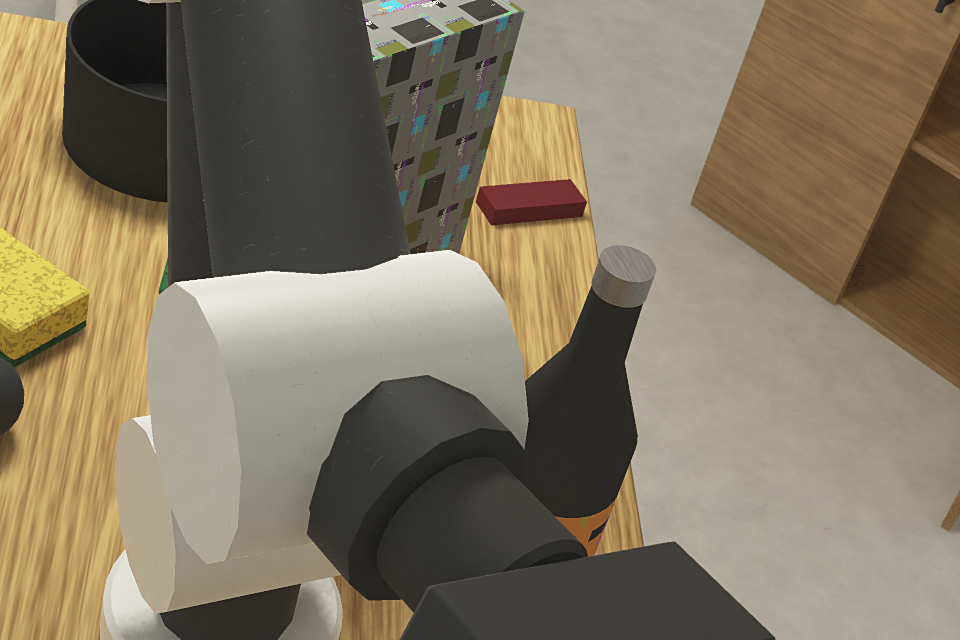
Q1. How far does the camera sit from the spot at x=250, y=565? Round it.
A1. 0.88 m

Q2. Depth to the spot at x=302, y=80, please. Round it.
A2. 0.69 m

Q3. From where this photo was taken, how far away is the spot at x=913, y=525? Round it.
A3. 2.27 m

